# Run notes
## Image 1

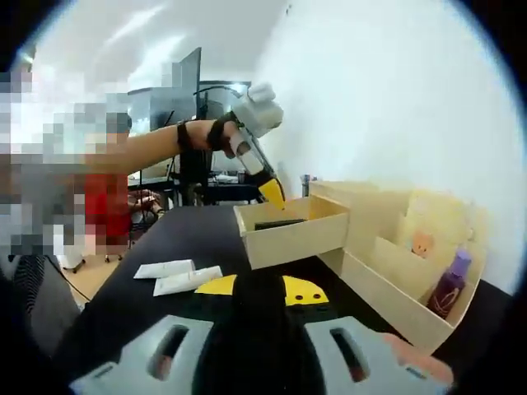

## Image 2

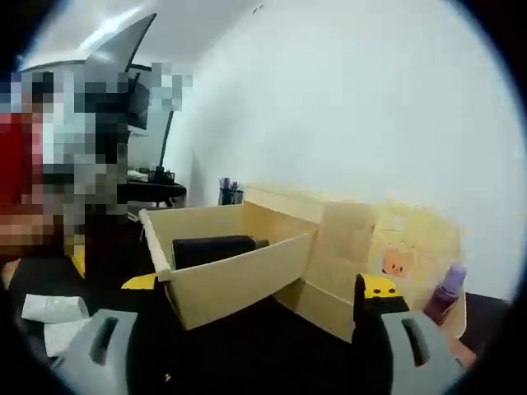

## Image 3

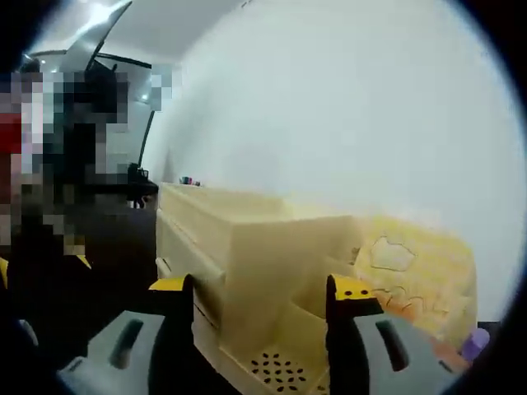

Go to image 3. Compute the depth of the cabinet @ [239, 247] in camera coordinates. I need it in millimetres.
83 millimeters
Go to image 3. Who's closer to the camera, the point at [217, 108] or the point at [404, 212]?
the point at [404, 212]
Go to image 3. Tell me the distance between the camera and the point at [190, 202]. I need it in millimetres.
107 millimeters
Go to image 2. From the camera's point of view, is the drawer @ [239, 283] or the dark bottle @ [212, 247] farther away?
the dark bottle
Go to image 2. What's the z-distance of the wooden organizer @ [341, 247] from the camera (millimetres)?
227 millimeters
